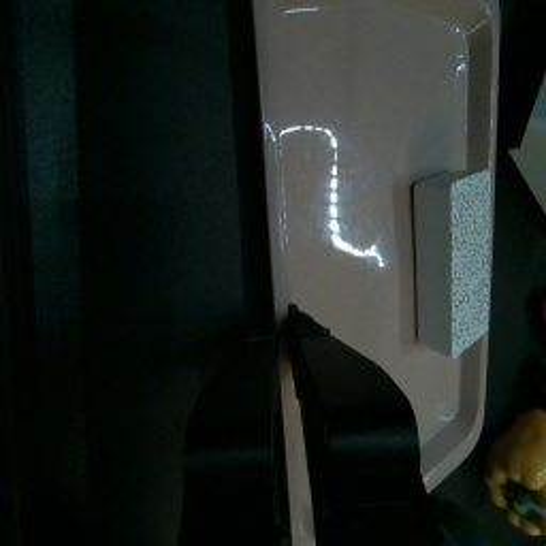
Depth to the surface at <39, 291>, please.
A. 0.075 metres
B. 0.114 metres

B. 0.114 metres

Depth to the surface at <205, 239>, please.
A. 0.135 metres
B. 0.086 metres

A. 0.135 metres

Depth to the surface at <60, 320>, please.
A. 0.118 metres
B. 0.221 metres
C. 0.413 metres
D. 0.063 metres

A. 0.118 metres

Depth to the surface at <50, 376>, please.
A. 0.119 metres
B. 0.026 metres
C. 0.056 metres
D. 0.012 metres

A. 0.119 metres

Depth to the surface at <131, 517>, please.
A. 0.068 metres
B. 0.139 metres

B. 0.139 metres

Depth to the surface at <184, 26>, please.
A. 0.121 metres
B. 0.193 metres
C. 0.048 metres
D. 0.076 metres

A. 0.121 metres

